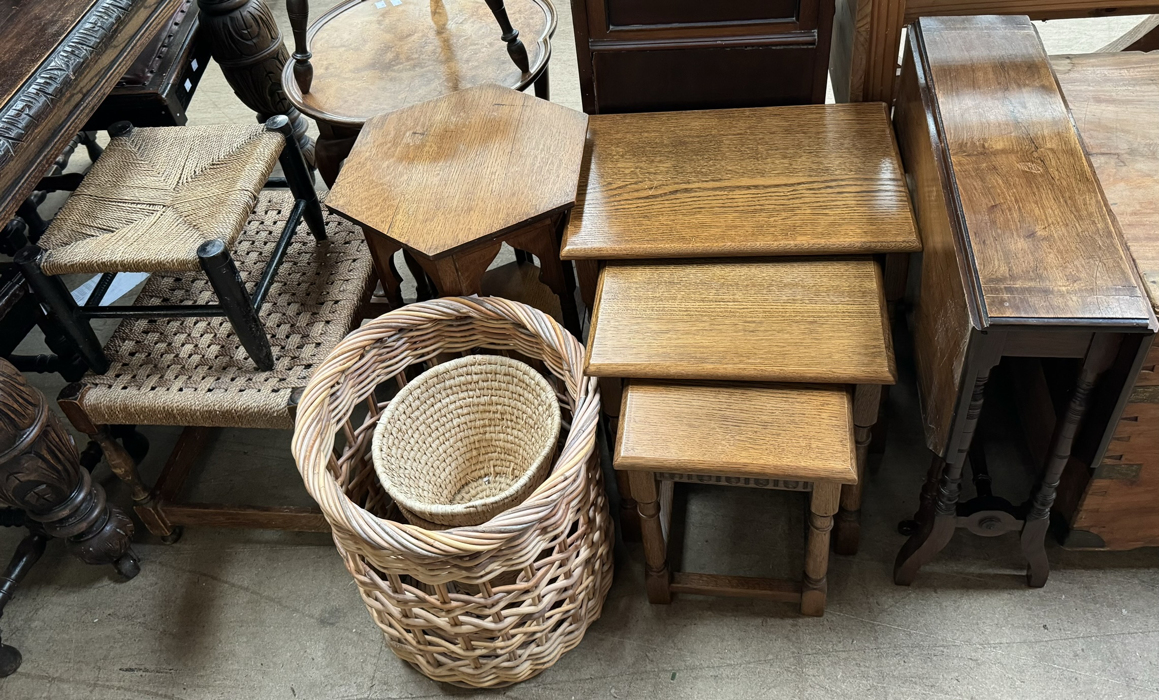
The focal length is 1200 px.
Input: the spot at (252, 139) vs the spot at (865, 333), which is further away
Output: When the spot at (252, 139) and the spot at (865, 333) are compared by camera distance, the farther is the spot at (252, 139).
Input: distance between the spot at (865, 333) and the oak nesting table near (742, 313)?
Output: Taking depth into account, the spot at (865, 333) and the oak nesting table near (742, 313) are 0.17 m apart.
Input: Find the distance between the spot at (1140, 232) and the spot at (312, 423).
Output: The actual distance between the spot at (1140, 232) and the spot at (312, 423) is close to 1.11 m.
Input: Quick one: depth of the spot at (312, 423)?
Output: As far as I can tell, the spot at (312, 423) is 1.62 m from the camera.
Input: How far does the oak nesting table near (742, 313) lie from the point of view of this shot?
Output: The oak nesting table near (742, 313) sits 1.66 m from the camera.
